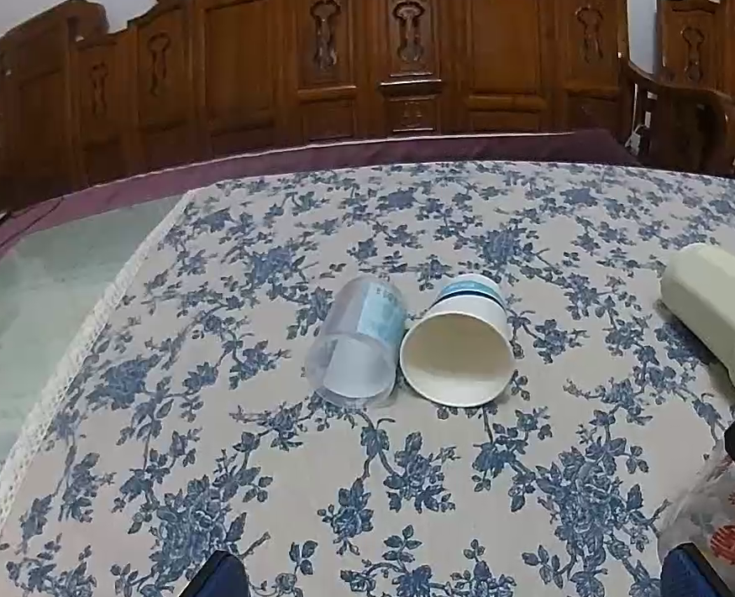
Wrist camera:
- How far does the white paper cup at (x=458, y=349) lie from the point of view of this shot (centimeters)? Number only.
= 31.6
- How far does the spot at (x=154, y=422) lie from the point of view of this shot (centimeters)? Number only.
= 35.0
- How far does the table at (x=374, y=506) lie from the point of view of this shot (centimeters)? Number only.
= 27.1
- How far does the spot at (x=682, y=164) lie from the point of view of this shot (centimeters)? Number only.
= 91.5
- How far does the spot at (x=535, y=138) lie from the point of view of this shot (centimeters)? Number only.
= 123.2
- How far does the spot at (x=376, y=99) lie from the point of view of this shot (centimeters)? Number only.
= 133.2
